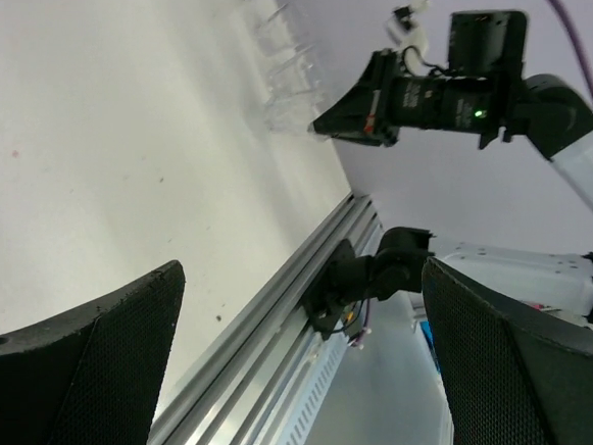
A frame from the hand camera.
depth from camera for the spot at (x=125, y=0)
The spot at (x=125, y=0) sits about 392 mm away.
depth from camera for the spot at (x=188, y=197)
The spot at (x=188, y=197) sits about 396 mm away.
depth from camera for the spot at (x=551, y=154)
The spot at (x=551, y=154) sits about 391 mm away.
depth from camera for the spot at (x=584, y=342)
The spot at (x=584, y=342) sits about 72 mm away.
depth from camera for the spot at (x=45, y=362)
The spot at (x=45, y=362) sits about 71 mm away.
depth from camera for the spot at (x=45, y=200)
The spot at (x=45, y=200) sits about 277 mm away.
